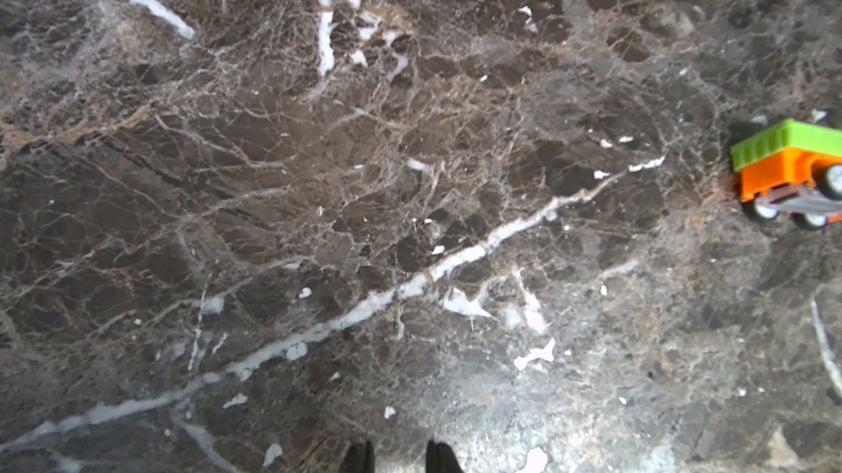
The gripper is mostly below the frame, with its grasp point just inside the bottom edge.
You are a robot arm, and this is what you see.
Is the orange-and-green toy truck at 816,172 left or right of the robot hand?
Right
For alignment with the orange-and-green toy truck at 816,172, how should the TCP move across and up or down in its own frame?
Right 15.4 centimeters, then up 5.1 centimeters
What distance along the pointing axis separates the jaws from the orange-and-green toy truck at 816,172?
7.2 centimeters
